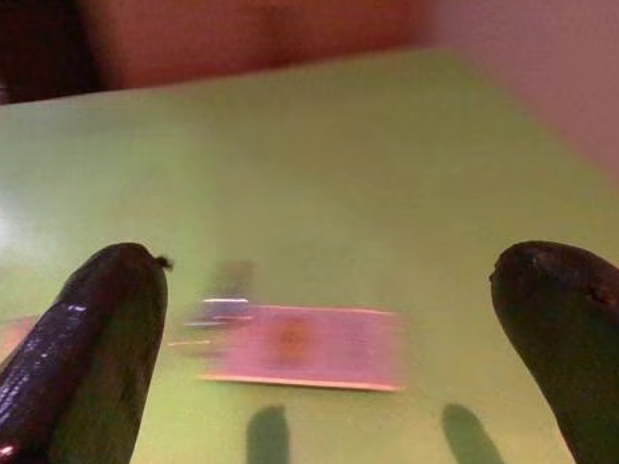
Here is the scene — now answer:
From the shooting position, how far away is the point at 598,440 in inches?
3.00

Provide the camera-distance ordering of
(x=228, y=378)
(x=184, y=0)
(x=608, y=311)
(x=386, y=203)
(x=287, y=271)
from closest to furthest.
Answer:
(x=608, y=311) → (x=228, y=378) → (x=287, y=271) → (x=386, y=203) → (x=184, y=0)

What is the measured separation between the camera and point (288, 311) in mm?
267

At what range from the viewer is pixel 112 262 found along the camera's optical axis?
86 mm

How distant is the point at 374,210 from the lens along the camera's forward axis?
32.9cm

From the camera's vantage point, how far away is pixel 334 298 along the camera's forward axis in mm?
274

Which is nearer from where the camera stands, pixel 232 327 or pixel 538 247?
pixel 538 247

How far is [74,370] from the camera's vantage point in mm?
63

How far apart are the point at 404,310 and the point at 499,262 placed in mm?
169

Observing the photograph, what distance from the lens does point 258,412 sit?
0.226 metres

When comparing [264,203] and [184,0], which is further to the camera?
[184,0]

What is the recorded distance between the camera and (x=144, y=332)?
0.281 ft

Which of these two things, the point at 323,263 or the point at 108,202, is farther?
the point at 108,202

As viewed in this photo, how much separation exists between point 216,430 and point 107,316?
0.163 m

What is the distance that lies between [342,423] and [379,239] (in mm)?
117

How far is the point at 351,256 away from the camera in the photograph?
297 mm

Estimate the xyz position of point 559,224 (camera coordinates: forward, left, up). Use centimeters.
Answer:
(31.5, -14.5, 0.4)

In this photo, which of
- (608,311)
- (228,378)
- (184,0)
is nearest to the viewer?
(608,311)

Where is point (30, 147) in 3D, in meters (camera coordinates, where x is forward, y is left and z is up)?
(0.399, 0.209, 0.063)

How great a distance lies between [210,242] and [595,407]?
25.4 cm

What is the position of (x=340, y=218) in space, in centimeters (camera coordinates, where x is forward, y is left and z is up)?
(32.4, -1.9, 0.8)

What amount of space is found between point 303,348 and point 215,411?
48 mm

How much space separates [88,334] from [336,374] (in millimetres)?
182
